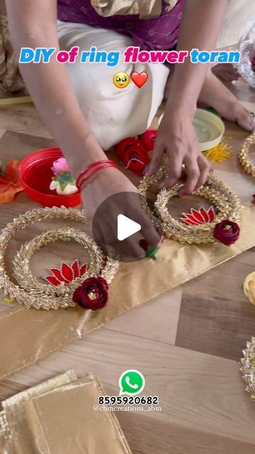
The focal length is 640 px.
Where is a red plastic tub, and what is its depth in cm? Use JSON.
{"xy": [43, 179], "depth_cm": 122.1}
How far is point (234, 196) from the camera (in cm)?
121.0
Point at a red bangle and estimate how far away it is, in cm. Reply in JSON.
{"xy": [93, 171], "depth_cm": 96.6}
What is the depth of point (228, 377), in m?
0.995
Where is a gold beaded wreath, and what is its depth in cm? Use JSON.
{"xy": [205, 191], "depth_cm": 122.4}
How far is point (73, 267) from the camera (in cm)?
109.9
